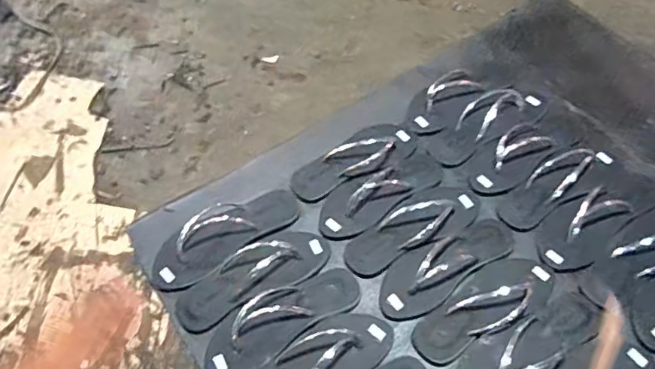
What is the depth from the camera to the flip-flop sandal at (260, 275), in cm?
77.9
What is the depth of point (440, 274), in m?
0.757
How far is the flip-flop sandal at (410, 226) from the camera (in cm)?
81.5
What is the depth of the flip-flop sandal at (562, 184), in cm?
84.3
